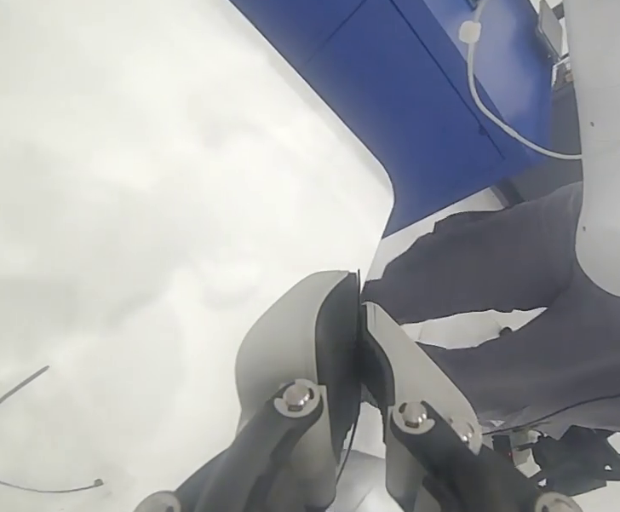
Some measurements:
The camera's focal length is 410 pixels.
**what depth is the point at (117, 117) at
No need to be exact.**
0.38m.

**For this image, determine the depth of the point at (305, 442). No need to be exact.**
0.08m.

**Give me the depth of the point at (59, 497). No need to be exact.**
0.26m.

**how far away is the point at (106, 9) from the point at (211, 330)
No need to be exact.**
0.30m.

